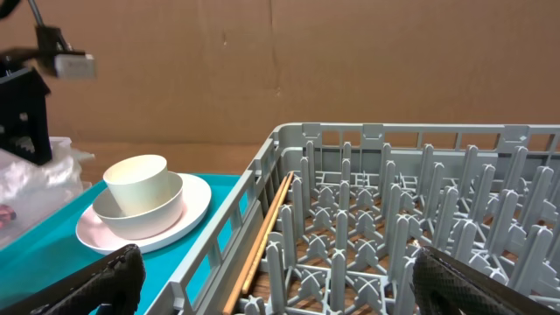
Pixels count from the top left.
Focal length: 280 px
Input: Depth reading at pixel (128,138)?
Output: 0.743 metres
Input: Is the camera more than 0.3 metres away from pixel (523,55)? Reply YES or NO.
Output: YES
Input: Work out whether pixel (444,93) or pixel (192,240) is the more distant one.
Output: pixel (444,93)
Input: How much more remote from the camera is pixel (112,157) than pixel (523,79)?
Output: 0.174 metres
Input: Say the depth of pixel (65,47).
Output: 0.298 metres
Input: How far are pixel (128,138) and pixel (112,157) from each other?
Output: 0.091 metres
